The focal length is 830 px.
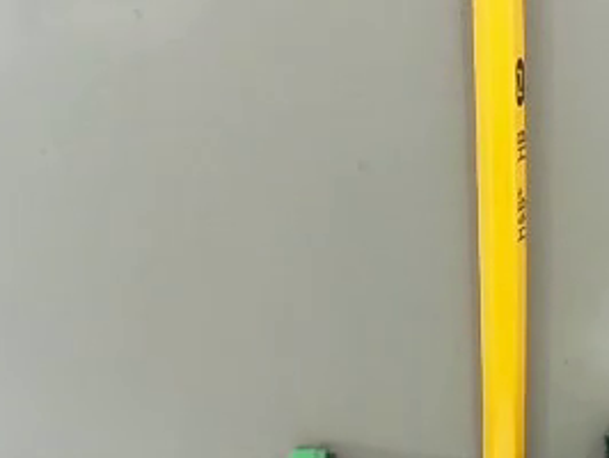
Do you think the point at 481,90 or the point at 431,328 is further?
the point at 431,328

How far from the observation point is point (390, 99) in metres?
0.132

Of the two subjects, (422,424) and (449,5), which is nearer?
(449,5)

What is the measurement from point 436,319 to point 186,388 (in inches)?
1.95

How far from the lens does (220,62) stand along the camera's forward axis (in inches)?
5.27

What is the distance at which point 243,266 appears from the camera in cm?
14.5

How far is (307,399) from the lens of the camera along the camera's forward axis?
153mm

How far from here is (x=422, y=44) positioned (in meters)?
0.128

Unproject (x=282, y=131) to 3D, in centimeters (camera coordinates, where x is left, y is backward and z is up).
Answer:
(0.4, -13.6, 1.6)

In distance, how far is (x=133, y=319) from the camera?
0.152 metres

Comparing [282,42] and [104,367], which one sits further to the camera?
[104,367]

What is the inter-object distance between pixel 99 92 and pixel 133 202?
0.066 ft

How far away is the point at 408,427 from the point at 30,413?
7.8 cm

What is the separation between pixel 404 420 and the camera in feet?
0.497

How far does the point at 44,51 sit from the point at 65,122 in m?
0.013

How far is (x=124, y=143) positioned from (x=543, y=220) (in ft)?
0.238

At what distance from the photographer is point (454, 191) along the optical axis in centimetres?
13.5

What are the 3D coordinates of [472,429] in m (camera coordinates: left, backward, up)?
(-0.031, -0.150, -0.038)

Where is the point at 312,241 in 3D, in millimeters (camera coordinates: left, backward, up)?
(-1, -142, -2)

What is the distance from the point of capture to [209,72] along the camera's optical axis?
13.4 centimetres

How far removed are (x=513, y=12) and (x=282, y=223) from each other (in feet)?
0.171
